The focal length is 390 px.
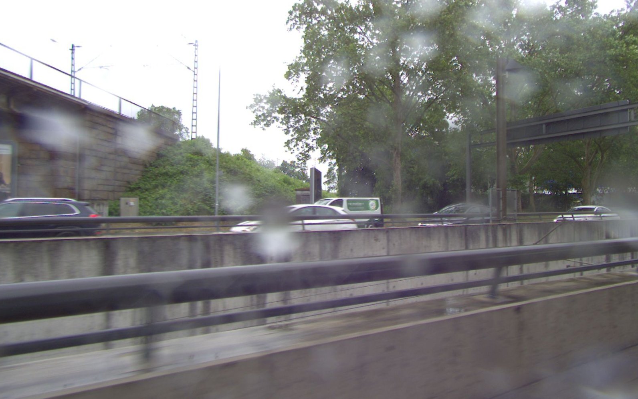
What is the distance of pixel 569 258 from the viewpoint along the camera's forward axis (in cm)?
1720

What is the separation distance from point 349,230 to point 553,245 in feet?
34.3

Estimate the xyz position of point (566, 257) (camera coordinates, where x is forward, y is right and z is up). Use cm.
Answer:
(1708, 1079, -243)

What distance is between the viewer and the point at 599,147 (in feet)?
139

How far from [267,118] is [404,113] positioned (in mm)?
11729

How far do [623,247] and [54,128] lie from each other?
28844 mm

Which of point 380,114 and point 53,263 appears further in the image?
point 380,114

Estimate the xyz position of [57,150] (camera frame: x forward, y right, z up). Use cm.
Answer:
(1898, -1243, 222)

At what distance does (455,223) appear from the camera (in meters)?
13.6

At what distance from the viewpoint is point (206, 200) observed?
2403cm

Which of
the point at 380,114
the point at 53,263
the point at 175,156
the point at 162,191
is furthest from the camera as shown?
the point at 380,114

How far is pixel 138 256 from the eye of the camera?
876 cm

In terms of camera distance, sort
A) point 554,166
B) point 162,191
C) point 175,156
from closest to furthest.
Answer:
1. point 162,191
2. point 175,156
3. point 554,166

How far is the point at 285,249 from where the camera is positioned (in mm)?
10490

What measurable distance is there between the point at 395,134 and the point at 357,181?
40.5 metres

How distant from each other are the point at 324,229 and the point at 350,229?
86cm

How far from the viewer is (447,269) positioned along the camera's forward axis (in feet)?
44.1

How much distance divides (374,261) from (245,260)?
4035 millimetres

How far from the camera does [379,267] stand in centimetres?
1205

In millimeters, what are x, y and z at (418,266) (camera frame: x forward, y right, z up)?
(12802, 3226, -2086)

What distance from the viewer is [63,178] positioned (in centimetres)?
1934

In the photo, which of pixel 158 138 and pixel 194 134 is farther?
pixel 194 134

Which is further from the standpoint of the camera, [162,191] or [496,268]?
[162,191]
